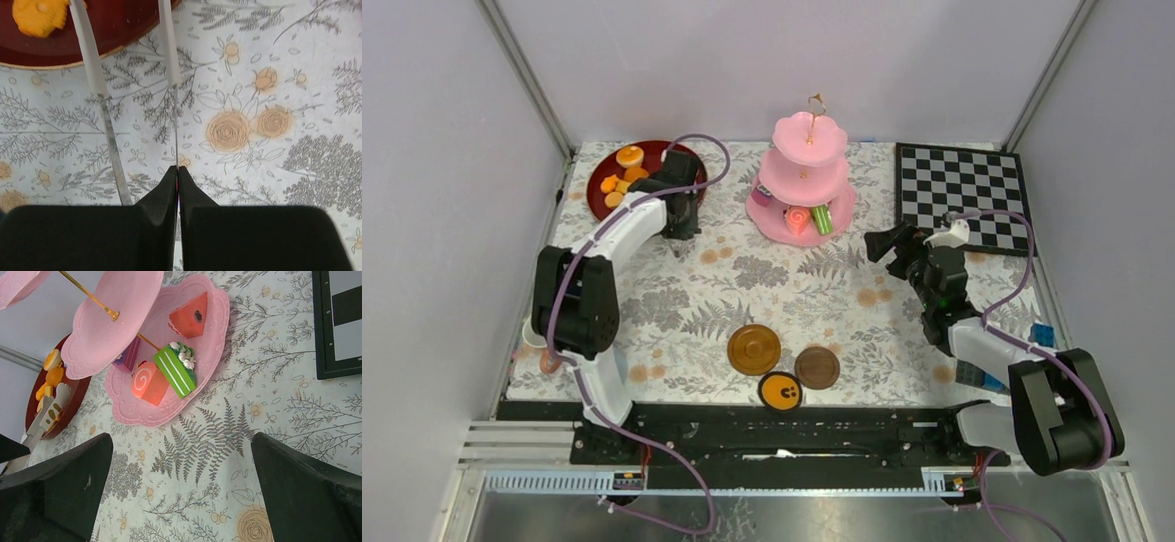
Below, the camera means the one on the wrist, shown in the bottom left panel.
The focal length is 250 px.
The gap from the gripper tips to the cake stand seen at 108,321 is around 10.2 inches.
